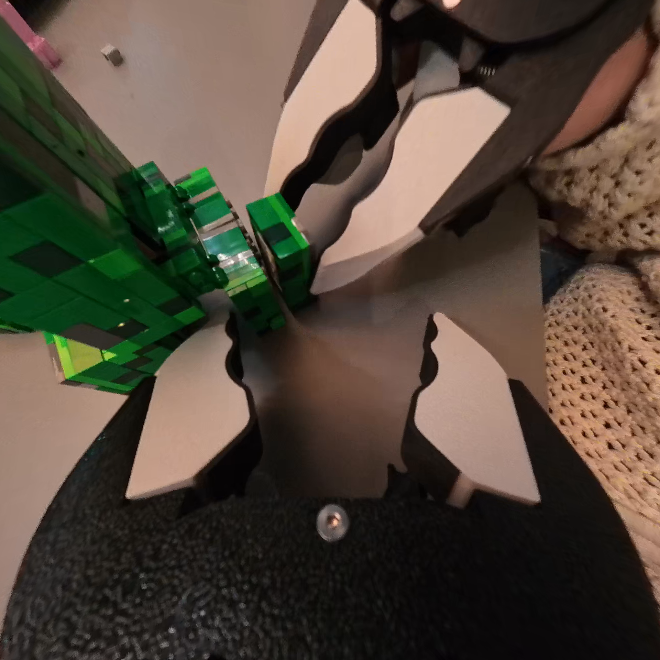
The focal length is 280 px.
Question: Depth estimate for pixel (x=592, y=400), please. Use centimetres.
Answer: 16.4 cm, roughly.

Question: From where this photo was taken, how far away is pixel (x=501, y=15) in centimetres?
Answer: Maybe 7.7 cm.

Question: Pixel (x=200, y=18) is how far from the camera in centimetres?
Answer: Looks like 24.0 cm.

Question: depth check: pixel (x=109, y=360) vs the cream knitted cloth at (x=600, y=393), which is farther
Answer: The farther one is the cream knitted cloth at (x=600, y=393).

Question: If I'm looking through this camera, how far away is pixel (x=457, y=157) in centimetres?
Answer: Roughly 9.0 cm.

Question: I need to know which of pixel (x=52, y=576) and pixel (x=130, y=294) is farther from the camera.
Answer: The farther one is pixel (x=130, y=294).

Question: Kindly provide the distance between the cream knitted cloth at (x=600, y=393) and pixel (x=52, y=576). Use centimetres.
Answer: ~23.6 cm

